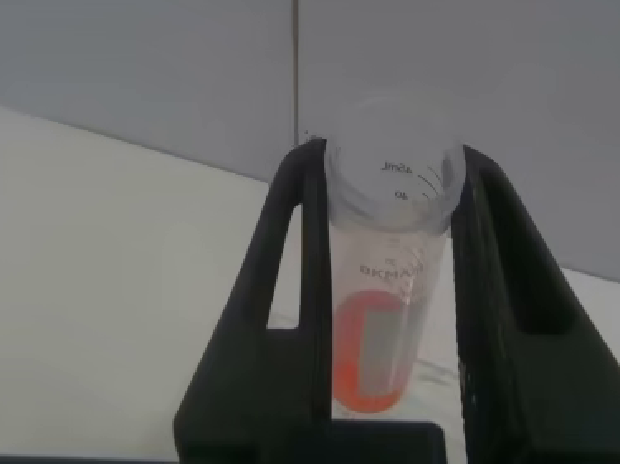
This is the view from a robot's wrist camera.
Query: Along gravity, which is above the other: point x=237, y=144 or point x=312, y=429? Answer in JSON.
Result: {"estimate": "point x=312, y=429"}
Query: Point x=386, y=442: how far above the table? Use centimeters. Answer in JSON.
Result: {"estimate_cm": 24.7}
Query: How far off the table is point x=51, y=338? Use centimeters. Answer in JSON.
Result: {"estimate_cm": 0.0}
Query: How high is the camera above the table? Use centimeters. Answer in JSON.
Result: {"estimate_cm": 31.0}
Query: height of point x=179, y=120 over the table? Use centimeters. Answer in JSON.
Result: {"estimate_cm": 5.4}
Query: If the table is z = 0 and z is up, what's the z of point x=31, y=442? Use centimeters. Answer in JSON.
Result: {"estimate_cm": 0.0}
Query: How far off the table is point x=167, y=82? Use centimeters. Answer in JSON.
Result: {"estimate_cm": 9.1}
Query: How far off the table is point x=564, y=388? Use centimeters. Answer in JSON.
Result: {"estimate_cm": 24.8}
